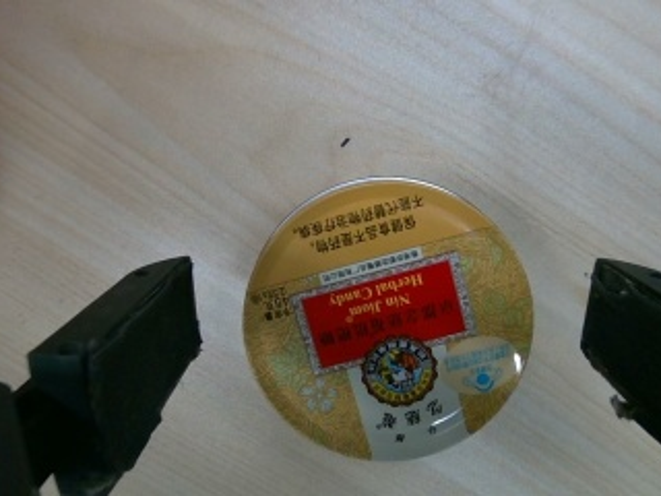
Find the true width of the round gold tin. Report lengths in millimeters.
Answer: 69
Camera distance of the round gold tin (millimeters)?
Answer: 107
